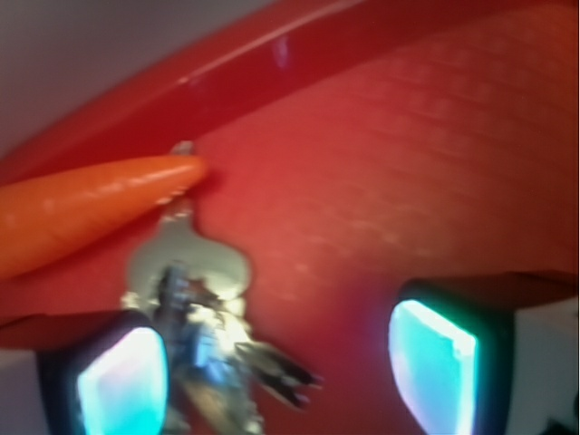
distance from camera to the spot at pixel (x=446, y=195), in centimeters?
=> 6.9 centimeters.
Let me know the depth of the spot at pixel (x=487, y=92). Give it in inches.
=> 2.7 inches.
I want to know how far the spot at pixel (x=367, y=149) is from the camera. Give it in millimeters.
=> 75 millimeters.
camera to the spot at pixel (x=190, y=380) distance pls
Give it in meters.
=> 0.075 meters.
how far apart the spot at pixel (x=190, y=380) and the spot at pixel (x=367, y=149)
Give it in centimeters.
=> 7.4 centimeters.
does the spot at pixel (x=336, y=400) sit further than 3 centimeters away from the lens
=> Yes.
